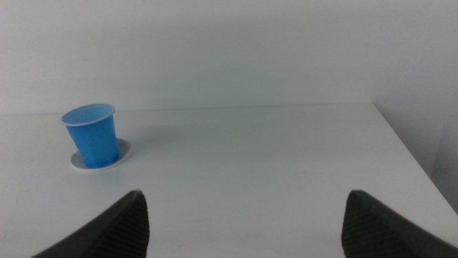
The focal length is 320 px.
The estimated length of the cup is 10 cm.
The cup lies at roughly 44 cm from the camera.
